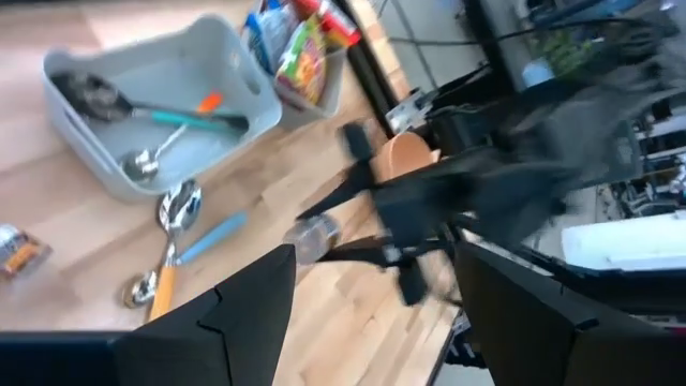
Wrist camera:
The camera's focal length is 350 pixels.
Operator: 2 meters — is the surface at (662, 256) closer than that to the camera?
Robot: no
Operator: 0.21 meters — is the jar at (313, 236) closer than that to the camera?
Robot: no
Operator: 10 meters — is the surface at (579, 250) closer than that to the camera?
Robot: yes
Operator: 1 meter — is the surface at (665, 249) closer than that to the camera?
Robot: no
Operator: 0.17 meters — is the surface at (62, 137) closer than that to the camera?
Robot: no
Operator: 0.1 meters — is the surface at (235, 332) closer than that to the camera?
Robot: yes
